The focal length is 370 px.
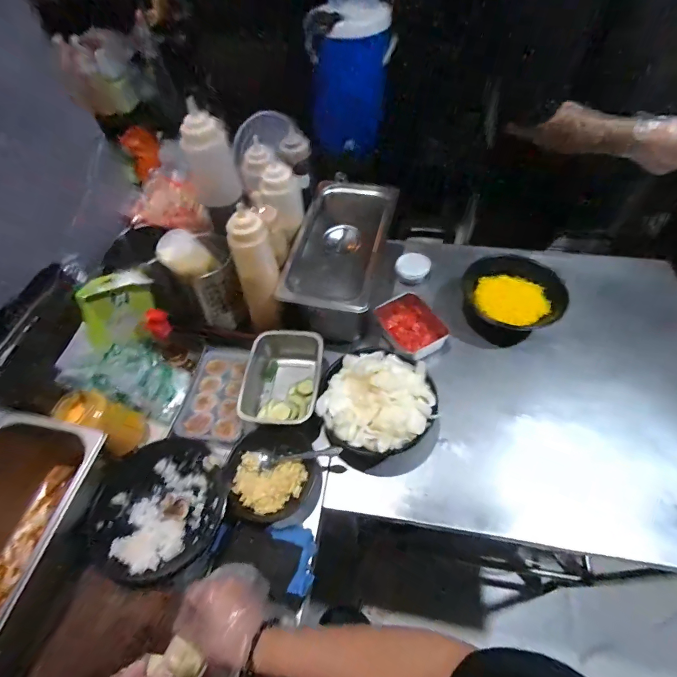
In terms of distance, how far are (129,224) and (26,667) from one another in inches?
27.17

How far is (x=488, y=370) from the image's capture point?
0.739 metres

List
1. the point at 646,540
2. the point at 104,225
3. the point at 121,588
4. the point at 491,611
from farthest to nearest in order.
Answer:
the point at 491,611, the point at 104,225, the point at 646,540, the point at 121,588

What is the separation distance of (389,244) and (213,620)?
798 mm

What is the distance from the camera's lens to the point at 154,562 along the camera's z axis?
52.8 cm

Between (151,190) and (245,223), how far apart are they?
0.351 meters

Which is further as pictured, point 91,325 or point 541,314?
point 541,314

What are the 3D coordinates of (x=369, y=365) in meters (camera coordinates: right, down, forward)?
(0.051, 0.045, 0.623)

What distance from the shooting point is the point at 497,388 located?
2.397 ft

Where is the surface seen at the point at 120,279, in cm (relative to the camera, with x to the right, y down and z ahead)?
(-36.6, -9.8, 62.6)

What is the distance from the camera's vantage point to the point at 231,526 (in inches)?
22.02

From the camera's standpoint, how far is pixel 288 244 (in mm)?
719

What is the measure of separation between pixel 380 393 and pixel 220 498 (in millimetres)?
299

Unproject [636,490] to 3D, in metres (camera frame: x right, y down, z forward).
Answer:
(0.487, 0.249, 0.609)

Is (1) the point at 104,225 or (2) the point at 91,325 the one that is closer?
(2) the point at 91,325

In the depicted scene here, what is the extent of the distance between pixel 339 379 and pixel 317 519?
22.3cm

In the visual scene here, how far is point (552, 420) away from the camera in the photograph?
27.04 inches

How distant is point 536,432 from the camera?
0.693 meters

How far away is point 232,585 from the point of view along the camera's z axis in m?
0.446

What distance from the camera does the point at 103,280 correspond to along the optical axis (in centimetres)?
61.5

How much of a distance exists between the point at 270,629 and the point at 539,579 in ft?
3.546

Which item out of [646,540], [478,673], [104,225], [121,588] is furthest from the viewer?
[104,225]

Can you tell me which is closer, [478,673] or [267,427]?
[478,673]
